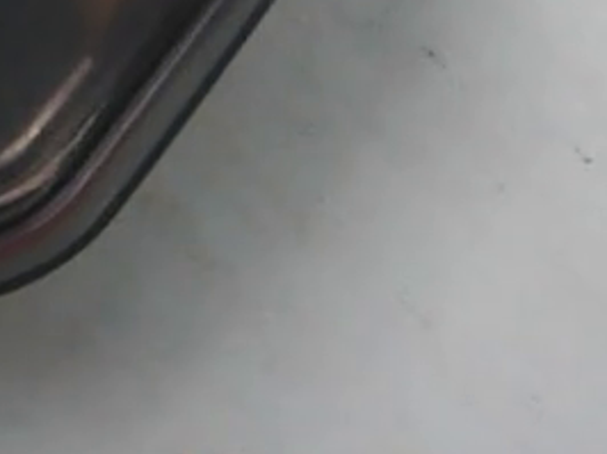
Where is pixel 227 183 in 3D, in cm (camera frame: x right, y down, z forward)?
(-1.9, -1.1, 27.4)

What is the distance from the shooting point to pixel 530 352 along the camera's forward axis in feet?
0.965

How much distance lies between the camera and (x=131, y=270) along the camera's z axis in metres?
0.268

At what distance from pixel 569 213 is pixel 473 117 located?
0.117 ft

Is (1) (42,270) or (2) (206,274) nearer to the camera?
(1) (42,270)

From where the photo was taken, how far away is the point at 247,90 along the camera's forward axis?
27.5cm

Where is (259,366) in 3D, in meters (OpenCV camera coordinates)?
(-0.011, 0.034, 0.276)

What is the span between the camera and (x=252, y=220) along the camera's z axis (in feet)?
0.903

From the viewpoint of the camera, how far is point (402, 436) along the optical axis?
0.285m

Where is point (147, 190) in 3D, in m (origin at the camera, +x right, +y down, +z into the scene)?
(-0.038, -0.009, 0.269)

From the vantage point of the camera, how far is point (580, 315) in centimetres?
29.8

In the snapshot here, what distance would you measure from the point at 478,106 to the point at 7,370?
0.134 meters

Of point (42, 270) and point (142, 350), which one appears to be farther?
point (142, 350)

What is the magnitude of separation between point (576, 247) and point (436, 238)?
38mm

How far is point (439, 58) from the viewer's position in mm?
287

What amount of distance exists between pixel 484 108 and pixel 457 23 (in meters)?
0.022

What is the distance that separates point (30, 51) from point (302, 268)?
8.4 centimetres

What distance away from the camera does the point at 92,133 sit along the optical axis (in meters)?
0.203

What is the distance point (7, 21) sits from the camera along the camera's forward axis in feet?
0.840

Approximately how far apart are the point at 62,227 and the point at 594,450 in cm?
16.8
